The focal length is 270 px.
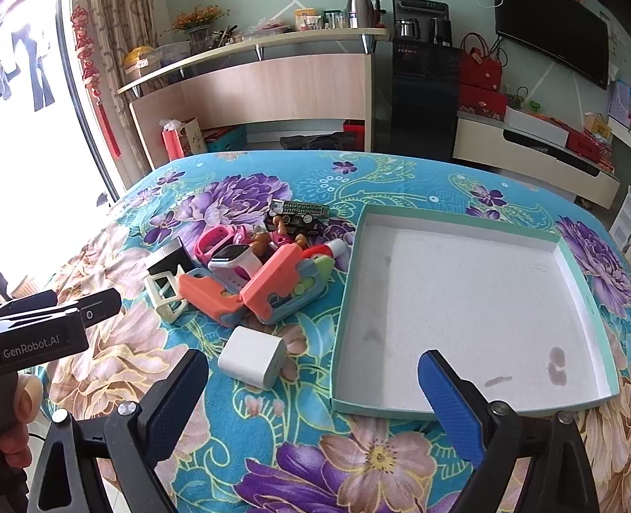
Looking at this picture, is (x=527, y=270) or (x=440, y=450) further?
(x=527, y=270)

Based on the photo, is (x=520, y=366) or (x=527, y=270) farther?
(x=527, y=270)

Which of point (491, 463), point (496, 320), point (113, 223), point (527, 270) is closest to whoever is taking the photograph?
point (491, 463)

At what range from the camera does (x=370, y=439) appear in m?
0.155

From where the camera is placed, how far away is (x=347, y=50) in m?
1.235

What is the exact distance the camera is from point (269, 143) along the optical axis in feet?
5.635

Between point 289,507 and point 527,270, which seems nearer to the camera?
point 289,507

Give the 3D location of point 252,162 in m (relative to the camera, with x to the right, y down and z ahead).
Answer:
(-0.122, -0.186, 0.494)

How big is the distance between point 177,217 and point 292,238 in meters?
0.216

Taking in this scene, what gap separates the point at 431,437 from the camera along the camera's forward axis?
149 mm

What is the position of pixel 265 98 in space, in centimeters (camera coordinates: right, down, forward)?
(-28.7, -94.0, 136.2)

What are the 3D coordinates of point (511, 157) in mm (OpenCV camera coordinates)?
(1039, -551, 1069)

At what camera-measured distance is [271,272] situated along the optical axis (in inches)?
8.84

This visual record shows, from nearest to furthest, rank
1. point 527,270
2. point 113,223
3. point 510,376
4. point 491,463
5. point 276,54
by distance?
point 491,463 < point 510,376 < point 527,270 < point 113,223 < point 276,54

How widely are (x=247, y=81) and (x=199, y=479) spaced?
1.700 m

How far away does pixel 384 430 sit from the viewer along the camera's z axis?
0.159m

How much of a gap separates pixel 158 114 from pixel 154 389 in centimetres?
170.2

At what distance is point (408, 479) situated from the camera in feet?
0.421

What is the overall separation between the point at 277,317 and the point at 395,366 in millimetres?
110

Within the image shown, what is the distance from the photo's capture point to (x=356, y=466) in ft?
0.464

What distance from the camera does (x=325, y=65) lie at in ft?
3.806

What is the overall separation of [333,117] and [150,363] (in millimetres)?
1502

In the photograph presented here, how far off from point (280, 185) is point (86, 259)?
352 mm
